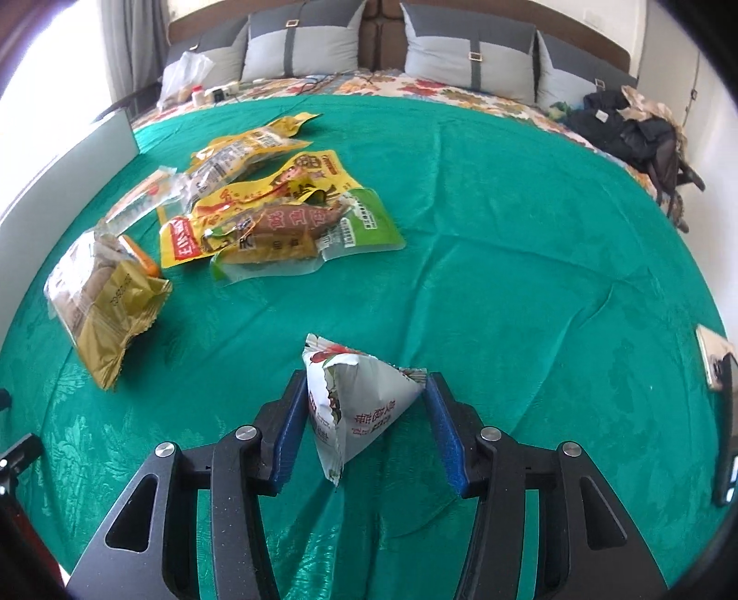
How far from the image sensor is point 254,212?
0.160m

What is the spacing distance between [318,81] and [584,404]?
44.95 inches

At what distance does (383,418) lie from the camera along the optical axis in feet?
0.316

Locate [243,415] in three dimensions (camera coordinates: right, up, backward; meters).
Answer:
(-0.055, -0.050, -0.115)

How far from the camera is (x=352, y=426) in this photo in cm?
9.0

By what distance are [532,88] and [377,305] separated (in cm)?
129.7

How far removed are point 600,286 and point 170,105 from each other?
63.93 inches

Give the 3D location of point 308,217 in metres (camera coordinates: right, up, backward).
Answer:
(-0.033, 0.052, -0.161)

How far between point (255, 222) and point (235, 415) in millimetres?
106

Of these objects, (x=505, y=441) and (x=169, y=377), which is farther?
(x=169, y=377)

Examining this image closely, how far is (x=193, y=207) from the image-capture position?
182 millimetres

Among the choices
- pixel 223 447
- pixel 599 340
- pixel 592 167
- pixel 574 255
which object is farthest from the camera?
pixel 592 167

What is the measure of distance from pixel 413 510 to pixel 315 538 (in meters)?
0.042

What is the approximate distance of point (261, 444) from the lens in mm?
70

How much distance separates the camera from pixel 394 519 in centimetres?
9.1

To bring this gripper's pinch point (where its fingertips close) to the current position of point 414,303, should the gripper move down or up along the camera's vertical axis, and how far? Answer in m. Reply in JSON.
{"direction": "up", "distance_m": 0.037}

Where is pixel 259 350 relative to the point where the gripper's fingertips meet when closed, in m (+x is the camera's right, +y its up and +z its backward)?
(-0.054, 0.014, -0.005)

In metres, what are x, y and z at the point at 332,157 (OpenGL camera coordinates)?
(-0.029, 0.131, -0.226)

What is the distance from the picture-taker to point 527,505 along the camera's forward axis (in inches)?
3.51

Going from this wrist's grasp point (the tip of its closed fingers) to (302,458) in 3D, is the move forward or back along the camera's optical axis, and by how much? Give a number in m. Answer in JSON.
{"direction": "back", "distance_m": 0.024}

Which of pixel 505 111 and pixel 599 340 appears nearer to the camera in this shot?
pixel 599 340

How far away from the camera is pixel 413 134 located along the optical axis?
290 mm

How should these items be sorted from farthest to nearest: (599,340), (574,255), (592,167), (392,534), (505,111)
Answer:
(505,111) > (592,167) > (574,255) > (599,340) > (392,534)

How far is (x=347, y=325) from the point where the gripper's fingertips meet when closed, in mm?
32

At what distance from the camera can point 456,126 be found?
31.9 centimetres

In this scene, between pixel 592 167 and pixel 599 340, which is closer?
pixel 599 340

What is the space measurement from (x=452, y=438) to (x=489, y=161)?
0.948ft
